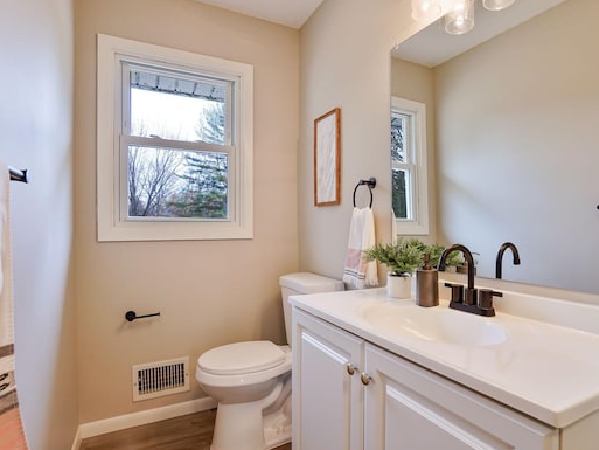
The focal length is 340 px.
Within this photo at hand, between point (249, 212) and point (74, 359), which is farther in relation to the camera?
point (249, 212)

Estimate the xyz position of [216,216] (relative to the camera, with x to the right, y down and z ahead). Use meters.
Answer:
(-0.52, -0.05, 2.26)

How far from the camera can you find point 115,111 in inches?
79.7

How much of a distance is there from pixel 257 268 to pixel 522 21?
1853mm

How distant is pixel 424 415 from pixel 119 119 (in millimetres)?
2093

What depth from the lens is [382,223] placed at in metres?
1.63

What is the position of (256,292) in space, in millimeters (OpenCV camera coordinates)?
(-279, 451, 2308)

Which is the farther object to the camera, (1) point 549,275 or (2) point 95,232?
(2) point 95,232

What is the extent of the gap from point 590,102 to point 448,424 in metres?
0.91

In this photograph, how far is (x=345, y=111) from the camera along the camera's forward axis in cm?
190

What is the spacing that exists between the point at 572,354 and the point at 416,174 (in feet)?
2.93

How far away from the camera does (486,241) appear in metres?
1.17

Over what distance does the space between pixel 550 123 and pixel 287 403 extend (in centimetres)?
180

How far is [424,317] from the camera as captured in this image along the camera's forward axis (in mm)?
1161

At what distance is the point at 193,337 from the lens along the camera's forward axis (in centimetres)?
215

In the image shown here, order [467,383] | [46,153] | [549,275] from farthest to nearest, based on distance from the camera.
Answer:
[46,153], [549,275], [467,383]

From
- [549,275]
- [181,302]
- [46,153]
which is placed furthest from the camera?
[181,302]

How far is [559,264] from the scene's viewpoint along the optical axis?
3.14 ft

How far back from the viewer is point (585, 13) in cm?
90

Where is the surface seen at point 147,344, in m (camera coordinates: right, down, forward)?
(-0.87, 0.69, 2.06)

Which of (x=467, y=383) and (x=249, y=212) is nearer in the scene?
(x=467, y=383)

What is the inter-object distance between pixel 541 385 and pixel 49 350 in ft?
5.18

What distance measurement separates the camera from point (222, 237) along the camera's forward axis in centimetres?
222
